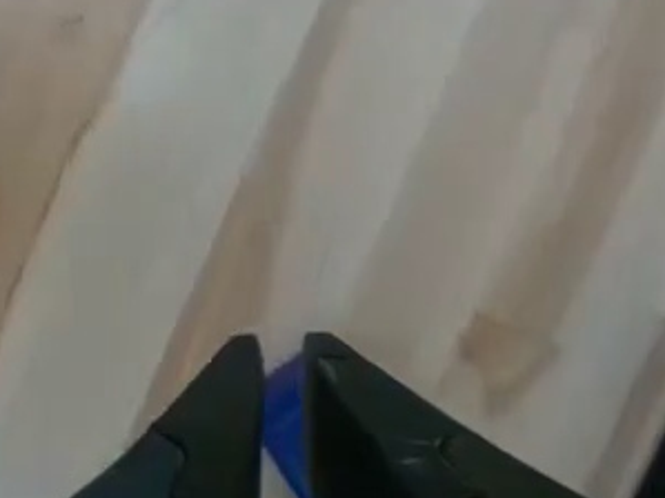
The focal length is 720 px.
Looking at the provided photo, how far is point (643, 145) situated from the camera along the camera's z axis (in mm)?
269

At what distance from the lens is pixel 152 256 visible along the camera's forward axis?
0.676 feet

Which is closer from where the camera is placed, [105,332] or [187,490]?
[187,490]

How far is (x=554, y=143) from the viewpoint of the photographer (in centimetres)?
25.4

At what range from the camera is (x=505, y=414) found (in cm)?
27.0

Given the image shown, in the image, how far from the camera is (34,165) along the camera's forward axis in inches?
7.38

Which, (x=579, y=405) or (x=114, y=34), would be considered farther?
(x=579, y=405)

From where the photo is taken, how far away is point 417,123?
23.2 cm

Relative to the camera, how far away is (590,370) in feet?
0.924

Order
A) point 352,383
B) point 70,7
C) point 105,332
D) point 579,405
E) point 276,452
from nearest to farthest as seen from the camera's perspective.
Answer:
point 352,383 → point 70,7 → point 105,332 → point 276,452 → point 579,405

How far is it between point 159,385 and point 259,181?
0.227 ft

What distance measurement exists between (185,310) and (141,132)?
5.5 centimetres

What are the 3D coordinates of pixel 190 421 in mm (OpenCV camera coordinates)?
(-15, 18, 74)

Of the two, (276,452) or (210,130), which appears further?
(276,452)

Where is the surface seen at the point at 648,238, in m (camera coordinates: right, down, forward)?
(0.111, -0.004, 0.279)

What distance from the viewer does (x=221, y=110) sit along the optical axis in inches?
8.10

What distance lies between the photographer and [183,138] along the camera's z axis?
0.203 meters

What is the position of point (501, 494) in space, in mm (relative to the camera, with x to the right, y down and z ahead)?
(14, 21, 64)

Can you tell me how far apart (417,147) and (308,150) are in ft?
0.121

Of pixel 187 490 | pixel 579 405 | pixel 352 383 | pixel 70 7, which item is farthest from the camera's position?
pixel 579 405

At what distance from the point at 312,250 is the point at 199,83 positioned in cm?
6.2

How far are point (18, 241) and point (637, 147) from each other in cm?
20.9

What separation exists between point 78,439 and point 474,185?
5.86 inches
